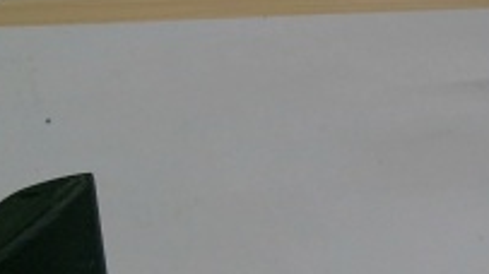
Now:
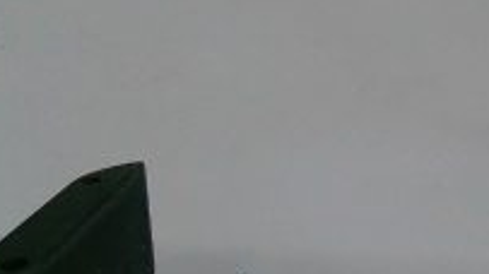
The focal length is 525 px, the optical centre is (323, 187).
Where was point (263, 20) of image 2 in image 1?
[268, 122]
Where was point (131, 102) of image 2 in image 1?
[159, 241]
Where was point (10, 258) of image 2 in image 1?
on the gripper
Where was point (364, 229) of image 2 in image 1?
out of view
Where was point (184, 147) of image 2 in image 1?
[218, 272]
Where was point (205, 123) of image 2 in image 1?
[234, 242]
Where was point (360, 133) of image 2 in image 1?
[387, 207]
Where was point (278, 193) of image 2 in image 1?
out of view
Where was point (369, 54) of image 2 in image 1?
[378, 123]
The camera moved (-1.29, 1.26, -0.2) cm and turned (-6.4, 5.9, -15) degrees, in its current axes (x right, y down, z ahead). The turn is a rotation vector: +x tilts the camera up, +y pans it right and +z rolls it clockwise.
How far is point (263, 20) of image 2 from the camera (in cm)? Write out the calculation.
Match in image 1: (268, 122)
Lens distortion: small
Corrected for the turn = (268, 122) rotated by (6.4, -5.9, 15) degrees = (239, 41)
Shift in x = 239 - 263 = -24 px
Pixels from centre = 239 - 323 = -84 px
Depth = (focal length * move right - pixels from centre * move ahead) / shift = (525 * (-1.29) - (-84) * (-0.2)) / (-24) = (-677.25 - 16.8) / (-24) = -694.05 / (-24) = 28.9 cm
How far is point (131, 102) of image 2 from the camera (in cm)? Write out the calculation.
Match in image 1: (159, 241)
Lens distortion: small
Corrected for the turn = (159, 241) rotated by (6.4, -5.9, 15) degrees = (97, 131)
Shift in x = 97 - 131 = -34 px
Pixels from centre = 97 - 323 = -226 px
Depth = (focal length * move right - pixels from centre * move ahead) / shift = (525 * (-1.29) - (-226) * (-0.2)) / (-34) = (-677.25 - 45.2) / (-34) = -722.45 / (-34) = 21.2 cm
